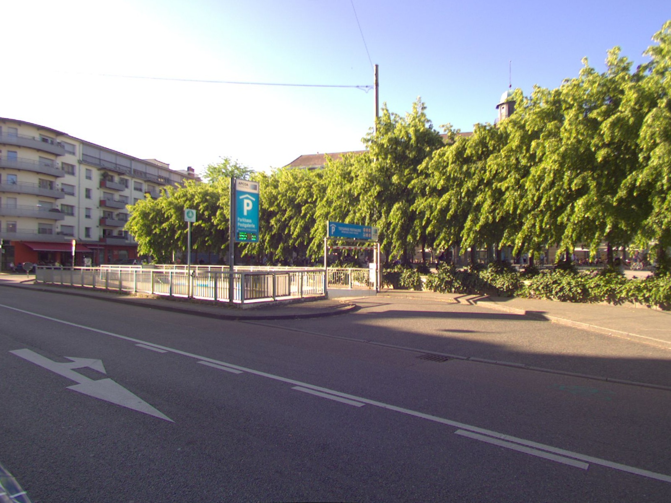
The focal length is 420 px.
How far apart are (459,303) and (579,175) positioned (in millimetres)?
5523

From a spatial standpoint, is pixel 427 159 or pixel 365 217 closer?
pixel 427 159

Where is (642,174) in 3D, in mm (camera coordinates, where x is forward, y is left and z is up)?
(11776, -8320, 2049)

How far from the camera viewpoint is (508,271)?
15.9 meters

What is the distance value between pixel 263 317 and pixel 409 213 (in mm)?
9141

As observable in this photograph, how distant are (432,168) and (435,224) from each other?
7.18 ft

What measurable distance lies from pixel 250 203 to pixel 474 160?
8.71 metres

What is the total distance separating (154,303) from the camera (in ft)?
46.7

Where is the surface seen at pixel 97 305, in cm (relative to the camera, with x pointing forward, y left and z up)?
(1442, 843, -187)

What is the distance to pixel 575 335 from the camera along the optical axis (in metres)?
8.92

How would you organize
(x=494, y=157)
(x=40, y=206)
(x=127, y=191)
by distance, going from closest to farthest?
(x=494, y=157)
(x=40, y=206)
(x=127, y=191)

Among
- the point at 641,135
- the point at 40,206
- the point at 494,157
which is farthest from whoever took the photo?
the point at 40,206

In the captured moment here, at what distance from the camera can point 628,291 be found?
1254cm

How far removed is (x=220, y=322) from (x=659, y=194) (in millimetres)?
12086

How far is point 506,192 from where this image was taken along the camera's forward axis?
15.1m

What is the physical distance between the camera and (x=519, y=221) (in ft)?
49.0

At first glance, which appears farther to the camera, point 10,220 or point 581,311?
point 10,220

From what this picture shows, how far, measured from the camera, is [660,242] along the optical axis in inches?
458

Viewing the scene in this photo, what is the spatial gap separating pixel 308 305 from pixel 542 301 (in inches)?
305

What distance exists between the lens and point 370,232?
18.1 m

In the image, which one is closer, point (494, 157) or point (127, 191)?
point (494, 157)

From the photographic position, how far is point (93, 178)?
60.8 m

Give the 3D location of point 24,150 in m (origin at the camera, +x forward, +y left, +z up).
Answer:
(50.56, 38.88, 12.32)
